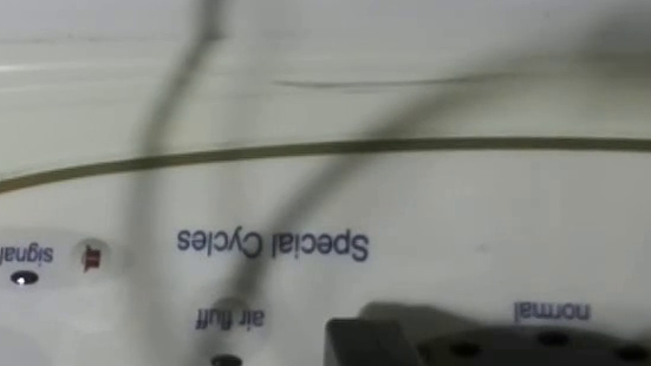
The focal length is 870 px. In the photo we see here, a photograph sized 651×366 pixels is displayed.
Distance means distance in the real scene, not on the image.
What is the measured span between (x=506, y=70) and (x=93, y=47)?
0.315ft

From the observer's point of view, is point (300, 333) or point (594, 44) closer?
point (300, 333)

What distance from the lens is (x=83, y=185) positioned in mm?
195

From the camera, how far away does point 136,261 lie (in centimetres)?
18.8

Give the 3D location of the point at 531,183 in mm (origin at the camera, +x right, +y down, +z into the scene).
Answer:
(44, 1, 195)

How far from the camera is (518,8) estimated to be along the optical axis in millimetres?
199

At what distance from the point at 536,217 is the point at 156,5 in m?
0.097

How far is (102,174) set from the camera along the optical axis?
0.196 meters

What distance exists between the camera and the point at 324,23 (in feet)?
0.666

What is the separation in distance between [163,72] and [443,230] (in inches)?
2.94

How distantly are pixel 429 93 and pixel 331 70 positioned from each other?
2.3 centimetres

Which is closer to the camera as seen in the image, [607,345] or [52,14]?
[607,345]

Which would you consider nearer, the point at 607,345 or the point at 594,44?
the point at 607,345

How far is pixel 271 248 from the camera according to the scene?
189mm

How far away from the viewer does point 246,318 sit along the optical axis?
18.3cm

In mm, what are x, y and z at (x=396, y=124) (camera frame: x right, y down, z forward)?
(15, -13, 200)

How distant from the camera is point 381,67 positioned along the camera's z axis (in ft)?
0.673

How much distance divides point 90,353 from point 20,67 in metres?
0.074

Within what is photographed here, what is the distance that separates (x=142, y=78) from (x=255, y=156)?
0.034 meters

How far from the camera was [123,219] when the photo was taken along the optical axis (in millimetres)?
192

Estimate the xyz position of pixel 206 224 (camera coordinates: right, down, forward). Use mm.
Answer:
(-27, 9, 191)
